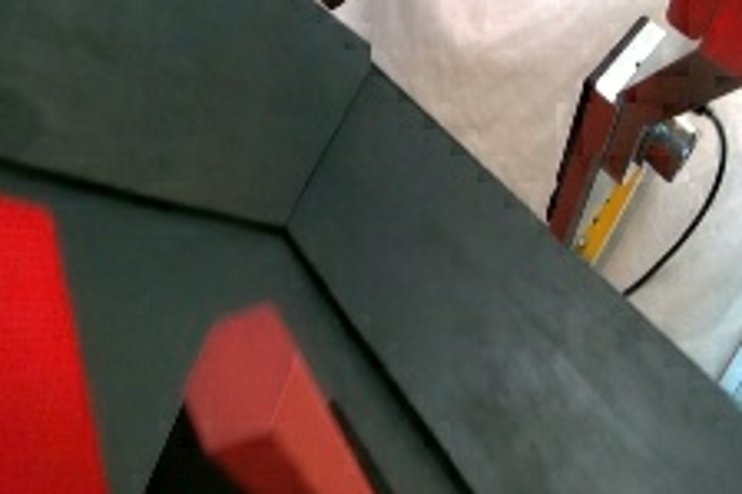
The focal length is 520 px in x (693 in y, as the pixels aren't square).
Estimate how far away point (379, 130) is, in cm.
59.0
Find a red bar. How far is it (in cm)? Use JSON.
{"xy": [253, 406], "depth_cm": 13.8}
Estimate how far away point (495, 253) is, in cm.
49.4
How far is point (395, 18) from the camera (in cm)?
76.6
